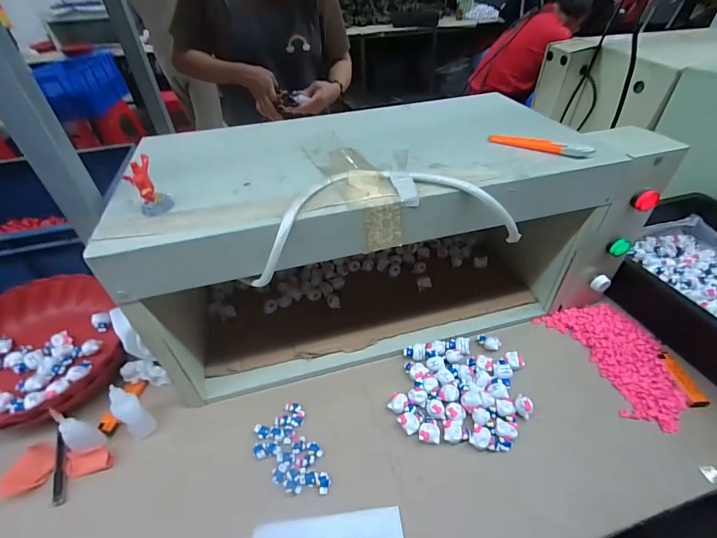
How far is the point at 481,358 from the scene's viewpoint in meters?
0.514

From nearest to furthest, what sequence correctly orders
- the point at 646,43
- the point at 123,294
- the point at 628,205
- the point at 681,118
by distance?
the point at 123,294 → the point at 628,205 → the point at 681,118 → the point at 646,43

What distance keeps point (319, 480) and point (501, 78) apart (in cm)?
153.5

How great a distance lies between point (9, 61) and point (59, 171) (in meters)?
0.094

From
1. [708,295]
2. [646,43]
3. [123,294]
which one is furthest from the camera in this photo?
[646,43]

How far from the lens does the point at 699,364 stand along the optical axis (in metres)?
0.498

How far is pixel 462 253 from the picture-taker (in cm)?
67.6

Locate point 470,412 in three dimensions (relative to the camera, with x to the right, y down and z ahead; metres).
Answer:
(0.146, 0.186, 0.457)

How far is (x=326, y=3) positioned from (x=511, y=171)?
0.886 metres

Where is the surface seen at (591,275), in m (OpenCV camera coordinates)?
(0.365, 0.010, 0.551)

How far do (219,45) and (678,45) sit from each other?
1.146 m

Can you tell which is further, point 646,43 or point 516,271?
point 646,43

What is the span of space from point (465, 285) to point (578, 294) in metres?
0.176

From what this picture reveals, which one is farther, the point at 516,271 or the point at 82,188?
the point at 516,271

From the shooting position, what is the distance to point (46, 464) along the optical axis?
1.438ft

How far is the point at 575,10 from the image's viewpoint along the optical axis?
1316 millimetres

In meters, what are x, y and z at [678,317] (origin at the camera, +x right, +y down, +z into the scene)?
(0.464, 0.071, 0.511)

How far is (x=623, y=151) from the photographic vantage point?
423mm

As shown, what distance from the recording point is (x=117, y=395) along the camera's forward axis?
43.5 centimetres

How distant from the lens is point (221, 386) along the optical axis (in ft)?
1.652

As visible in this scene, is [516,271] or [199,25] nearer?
[516,271]

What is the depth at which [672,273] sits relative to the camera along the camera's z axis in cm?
60.7

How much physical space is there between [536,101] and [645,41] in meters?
0.282
